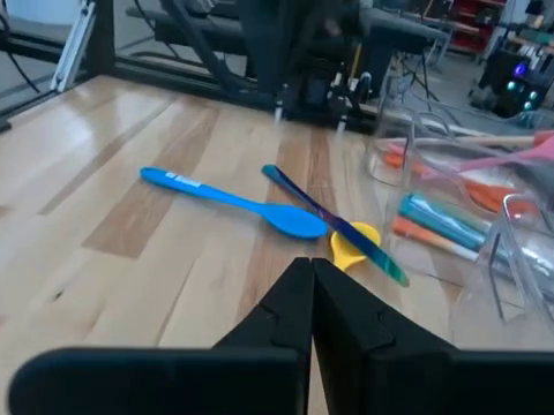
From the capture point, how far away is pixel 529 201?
19.56 inches

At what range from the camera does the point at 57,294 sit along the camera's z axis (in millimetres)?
254

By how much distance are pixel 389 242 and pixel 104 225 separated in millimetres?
269

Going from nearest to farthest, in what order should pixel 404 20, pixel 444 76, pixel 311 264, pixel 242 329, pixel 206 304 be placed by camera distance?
1. pixel 242 329
2. pixel 311 264
3. pixel 206 304
4. pixel 404 20
5. pixel 444 76

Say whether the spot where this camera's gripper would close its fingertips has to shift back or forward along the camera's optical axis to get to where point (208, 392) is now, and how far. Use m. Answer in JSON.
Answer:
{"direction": "back", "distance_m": 0.074}

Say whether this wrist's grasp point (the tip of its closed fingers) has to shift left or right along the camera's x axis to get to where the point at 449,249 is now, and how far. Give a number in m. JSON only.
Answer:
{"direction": "right", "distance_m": 0.169}

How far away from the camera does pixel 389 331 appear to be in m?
0.064

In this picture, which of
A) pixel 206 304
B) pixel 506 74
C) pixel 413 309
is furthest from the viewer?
pixel 506 74

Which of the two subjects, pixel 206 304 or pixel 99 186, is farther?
pixel 99 186

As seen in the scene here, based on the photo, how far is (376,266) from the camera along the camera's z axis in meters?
0.348

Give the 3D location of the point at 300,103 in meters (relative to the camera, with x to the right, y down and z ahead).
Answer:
(0.039, -0.175, 0.632)

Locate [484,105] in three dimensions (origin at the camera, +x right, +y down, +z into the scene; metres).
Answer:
(2.576, -1.271, 4.666)

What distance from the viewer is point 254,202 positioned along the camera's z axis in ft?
1.223

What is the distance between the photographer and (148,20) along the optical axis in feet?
2.370

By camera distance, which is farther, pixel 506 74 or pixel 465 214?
pixel 506 74

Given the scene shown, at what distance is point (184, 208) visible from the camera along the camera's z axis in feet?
1.197

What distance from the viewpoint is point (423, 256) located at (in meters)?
0.376

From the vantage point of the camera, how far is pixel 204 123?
0.544 metres

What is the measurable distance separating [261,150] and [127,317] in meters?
0.308

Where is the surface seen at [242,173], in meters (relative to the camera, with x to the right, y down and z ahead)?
(-0.040, -0.040, 0.445)

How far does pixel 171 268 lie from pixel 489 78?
543.9 cm

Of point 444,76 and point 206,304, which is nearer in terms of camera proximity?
point 206,304

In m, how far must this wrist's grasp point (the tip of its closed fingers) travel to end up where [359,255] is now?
0.240

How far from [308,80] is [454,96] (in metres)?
4.723

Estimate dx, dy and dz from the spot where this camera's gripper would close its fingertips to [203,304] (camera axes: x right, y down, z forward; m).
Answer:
(-0.064, 0.052, 0.164)

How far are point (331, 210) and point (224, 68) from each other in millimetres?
338

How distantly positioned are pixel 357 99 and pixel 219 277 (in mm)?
464
